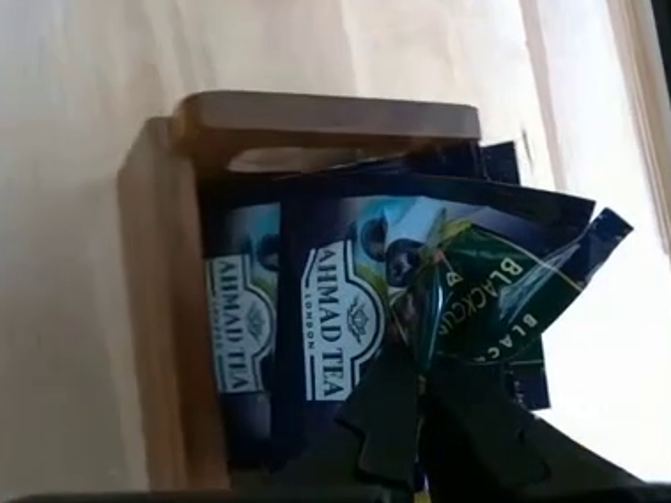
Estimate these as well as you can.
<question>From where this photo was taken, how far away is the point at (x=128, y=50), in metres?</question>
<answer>0.16</answer>
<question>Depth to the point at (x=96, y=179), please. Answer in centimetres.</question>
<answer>16</answer>
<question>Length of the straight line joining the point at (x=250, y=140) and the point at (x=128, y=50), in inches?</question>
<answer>3</answer>
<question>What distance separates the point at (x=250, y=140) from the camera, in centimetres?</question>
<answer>11</answer>
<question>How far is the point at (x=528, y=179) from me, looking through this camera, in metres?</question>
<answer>0.23</answer>
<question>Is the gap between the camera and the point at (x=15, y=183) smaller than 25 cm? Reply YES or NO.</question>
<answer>YES</answer>
